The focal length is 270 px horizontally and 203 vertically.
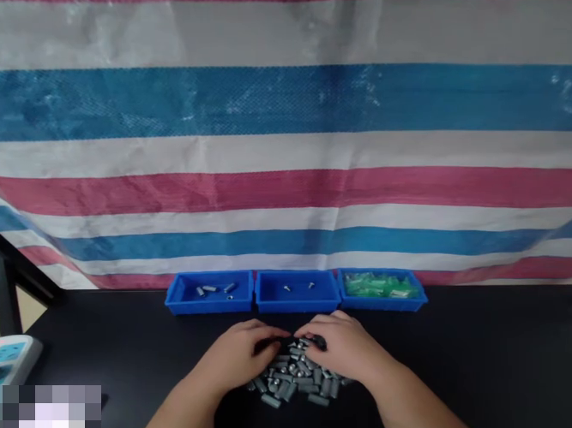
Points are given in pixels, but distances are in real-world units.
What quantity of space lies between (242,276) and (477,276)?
50.2cm

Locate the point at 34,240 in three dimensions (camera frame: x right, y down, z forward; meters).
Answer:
(-0.546, 0.077, 0.564)

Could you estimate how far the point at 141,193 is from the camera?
14.08 inches

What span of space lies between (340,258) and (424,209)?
0.175 meters

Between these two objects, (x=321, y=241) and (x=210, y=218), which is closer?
(x=210, y=218)

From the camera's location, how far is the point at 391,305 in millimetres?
442

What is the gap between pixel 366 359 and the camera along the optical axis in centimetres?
29.8

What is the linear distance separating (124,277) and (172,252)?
156mm

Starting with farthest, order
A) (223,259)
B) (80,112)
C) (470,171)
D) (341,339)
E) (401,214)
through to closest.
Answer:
(223,259) → (401,214) → (470,171) → (341,339) → (80,112)

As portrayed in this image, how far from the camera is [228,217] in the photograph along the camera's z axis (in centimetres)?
40.2

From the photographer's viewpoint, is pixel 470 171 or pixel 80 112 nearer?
pixel 80 112

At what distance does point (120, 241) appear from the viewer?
1.406 feet

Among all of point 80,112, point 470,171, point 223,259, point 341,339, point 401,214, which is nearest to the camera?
point 80,112

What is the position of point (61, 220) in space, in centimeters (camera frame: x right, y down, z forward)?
(-32.4, 1.3, 38.3)

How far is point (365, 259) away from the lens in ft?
1.624

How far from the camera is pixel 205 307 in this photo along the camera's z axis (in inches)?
17.13

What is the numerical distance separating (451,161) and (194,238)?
0.395 metres

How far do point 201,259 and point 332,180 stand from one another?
295 millimetres

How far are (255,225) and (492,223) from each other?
14.64 inches

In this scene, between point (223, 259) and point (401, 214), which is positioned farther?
point (223, 259)

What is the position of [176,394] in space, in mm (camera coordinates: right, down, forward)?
(-125, 270, 261)

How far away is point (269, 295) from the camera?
19.14 inches

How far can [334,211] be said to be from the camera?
16.34 inches
